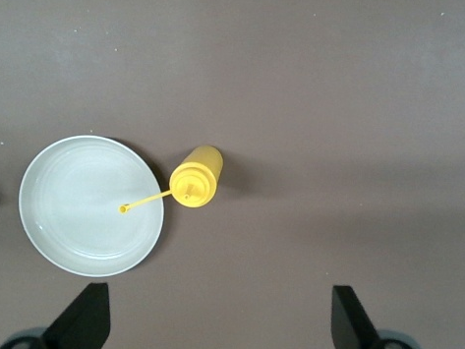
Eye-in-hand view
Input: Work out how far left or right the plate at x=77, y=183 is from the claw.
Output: 8.8 inches to the left.
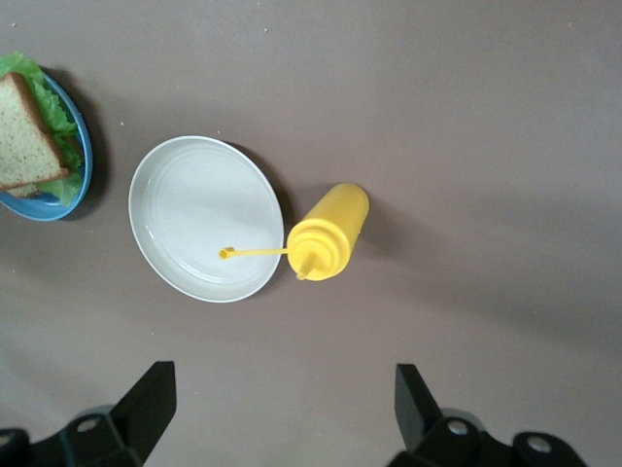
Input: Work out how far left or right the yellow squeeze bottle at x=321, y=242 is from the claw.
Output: 0.7 inches to the right.
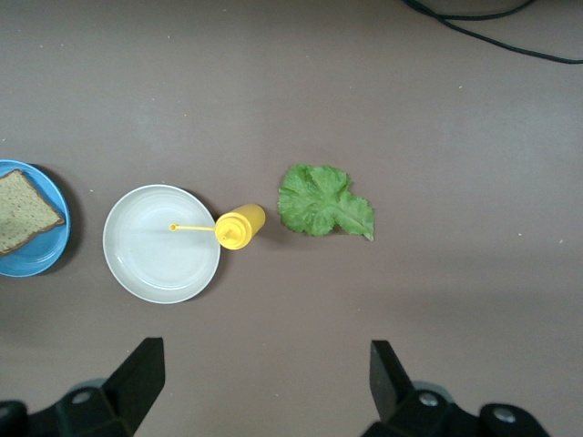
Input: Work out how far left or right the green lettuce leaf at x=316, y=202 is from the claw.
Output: 2.0 inches to the right.
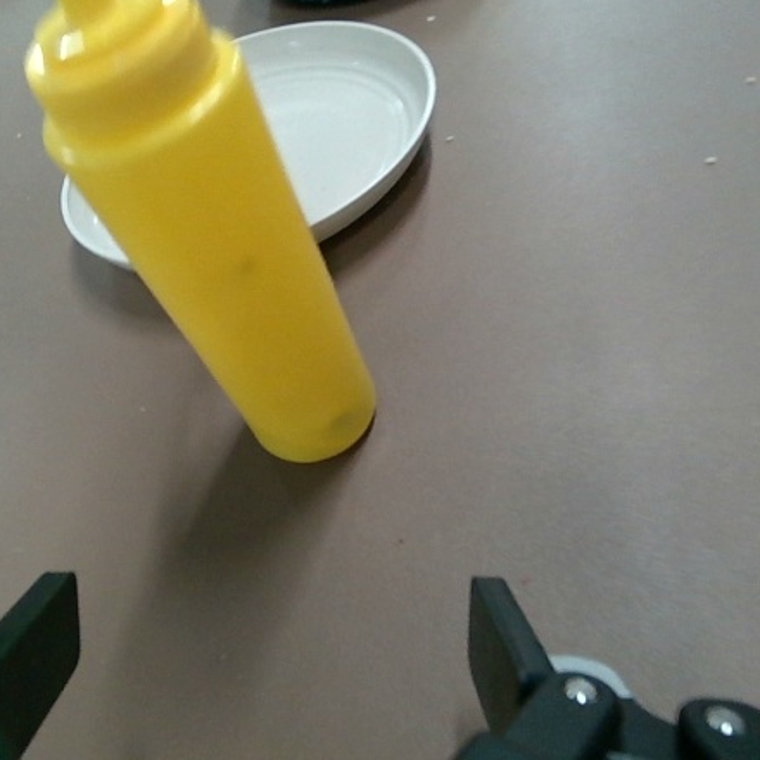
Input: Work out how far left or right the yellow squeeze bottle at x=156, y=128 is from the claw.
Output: 0.9 inches to the left.
